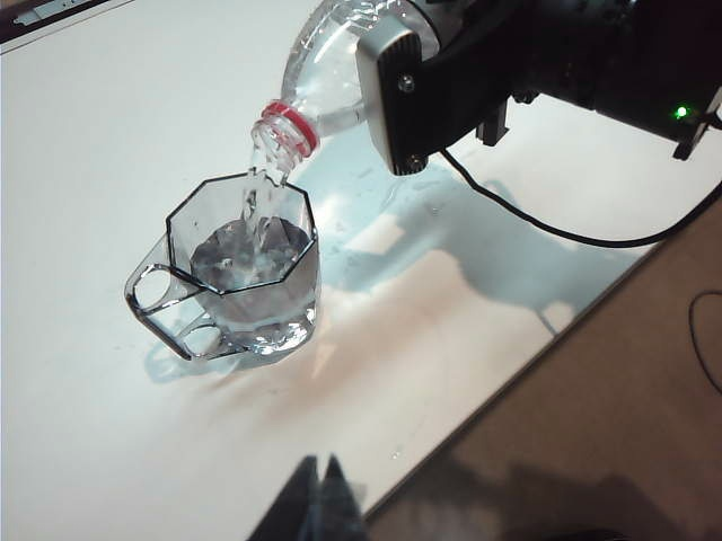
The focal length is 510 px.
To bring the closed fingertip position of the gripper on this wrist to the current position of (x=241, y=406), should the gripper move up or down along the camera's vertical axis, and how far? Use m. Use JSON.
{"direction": "down", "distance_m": 0.048}

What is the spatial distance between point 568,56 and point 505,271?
0.170 metres

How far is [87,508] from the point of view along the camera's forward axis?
29.4 centimetres

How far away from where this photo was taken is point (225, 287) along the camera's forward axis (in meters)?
0.281

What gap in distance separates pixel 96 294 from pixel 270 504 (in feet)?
0.639

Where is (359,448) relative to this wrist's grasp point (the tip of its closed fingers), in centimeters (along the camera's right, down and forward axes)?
(0.2, 7.0, 21.8)

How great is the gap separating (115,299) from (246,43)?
0.303 m

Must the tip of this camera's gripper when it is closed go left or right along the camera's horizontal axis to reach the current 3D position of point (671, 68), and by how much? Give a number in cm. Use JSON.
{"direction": "right", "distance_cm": 13.7}

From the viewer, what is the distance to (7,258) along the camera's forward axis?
15.11 inches

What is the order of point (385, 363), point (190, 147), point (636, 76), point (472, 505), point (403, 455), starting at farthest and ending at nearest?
point (472, 505) → point (190, 147) → point (385, 363) → point (403, 455) → point (636, 76)

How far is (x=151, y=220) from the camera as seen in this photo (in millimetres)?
404

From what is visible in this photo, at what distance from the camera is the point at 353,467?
30.7 cm

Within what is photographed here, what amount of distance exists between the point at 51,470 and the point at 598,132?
487 millimetres

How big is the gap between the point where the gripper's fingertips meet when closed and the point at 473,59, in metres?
0.207

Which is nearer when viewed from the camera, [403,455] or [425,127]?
[425,127]

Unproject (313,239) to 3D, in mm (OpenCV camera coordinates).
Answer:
(-31, -17, 276)

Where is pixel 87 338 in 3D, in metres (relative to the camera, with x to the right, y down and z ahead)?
(-0.192, 0.045, 0.350)

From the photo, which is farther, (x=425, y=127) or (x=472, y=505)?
(x=472, y=505)

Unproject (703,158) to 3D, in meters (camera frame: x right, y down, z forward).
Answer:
(0.286, -0.098, 0.443)

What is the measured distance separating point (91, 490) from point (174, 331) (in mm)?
105

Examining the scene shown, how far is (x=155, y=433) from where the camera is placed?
31.7cm

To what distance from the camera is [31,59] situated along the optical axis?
509mm

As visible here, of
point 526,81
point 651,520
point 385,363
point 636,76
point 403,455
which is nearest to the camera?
point 636,76

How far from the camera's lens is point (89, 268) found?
379 millimetres

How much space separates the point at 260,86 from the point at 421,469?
1.222 feet

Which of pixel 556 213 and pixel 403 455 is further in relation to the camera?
pixel 556 213

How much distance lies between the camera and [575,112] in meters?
0.472
